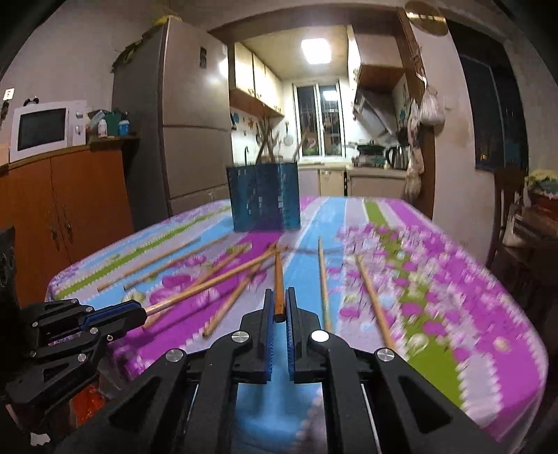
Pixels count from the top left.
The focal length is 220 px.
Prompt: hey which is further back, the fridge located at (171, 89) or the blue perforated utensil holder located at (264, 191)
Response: It would be the fridge.

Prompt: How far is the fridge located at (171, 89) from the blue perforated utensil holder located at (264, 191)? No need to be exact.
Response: My estimate is 34 in.

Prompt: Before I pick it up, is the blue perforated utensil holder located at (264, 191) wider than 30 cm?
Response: nope

